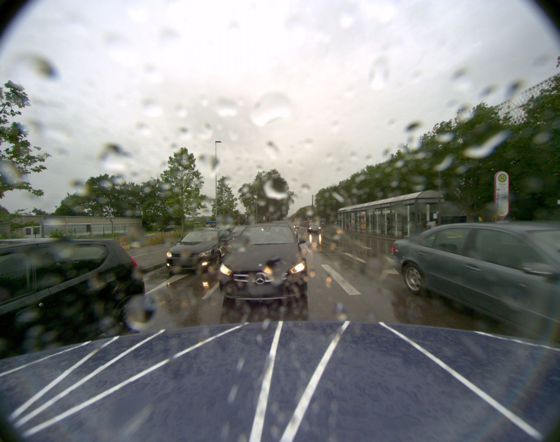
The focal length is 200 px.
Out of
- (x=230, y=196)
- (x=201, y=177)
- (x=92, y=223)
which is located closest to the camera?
(x=201, y=177)

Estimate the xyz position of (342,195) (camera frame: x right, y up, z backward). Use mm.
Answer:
(21030, 9545, -67747)

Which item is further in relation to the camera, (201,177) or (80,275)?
(201,177)

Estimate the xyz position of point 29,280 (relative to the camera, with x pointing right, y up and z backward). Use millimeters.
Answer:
(-2420, -553, -1891)

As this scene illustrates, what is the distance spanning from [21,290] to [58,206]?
3273 inches

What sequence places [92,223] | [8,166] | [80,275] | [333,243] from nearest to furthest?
[80,275] → [8,166] → [333,243] → [92,223]

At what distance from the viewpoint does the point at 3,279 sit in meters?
1.76

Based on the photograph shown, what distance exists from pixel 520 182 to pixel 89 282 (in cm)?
4091

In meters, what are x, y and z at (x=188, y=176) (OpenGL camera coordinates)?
(-8.89, 4.42, -18.78)

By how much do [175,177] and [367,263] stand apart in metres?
17.2

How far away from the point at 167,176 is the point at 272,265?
60.9 ft

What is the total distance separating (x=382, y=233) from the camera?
16.2 metres

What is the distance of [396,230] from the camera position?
46.5 ft

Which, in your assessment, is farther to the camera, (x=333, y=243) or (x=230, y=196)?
(x=230, y=196)

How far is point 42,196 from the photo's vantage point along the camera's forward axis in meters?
7.96

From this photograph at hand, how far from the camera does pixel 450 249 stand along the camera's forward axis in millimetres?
3240

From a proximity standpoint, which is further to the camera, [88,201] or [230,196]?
[88,201]

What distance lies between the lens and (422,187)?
134ft

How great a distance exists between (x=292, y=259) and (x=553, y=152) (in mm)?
36725

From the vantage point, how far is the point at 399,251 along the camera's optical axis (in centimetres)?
435

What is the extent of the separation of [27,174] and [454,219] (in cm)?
8908

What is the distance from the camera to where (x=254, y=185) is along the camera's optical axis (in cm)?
6491

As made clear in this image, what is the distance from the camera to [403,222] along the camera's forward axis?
13.4m
